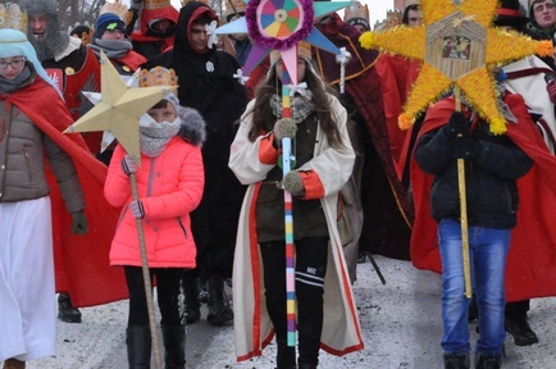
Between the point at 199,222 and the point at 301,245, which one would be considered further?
the point at 199,222

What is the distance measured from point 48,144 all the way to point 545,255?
2.92 meters

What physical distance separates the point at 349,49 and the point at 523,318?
2.57m

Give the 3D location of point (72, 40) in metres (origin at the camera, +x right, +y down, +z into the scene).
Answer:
(-1.54, -1.08, 9.80)

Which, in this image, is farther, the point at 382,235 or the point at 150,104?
the point at 382,235

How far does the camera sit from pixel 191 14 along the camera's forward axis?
919 cm

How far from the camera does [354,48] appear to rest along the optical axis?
976 centimetres

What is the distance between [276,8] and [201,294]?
3.50 meters

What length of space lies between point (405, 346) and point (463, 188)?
186 cm

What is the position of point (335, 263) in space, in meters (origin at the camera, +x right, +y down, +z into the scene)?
(0.31, 0.43, 7.10)

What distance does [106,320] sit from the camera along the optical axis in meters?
9.32

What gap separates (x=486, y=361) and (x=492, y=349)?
76mm

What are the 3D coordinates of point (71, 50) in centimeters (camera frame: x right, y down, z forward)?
(-153, -99, 970)

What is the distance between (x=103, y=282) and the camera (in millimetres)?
7814

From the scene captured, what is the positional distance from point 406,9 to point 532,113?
3983mm

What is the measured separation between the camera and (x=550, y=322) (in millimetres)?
8831

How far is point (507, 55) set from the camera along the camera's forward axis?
21.8 ft

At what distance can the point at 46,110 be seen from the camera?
7376 millimetres

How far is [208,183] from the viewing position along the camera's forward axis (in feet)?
30.6

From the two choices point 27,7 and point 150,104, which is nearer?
point 150,104

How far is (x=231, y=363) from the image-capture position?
7760 mm
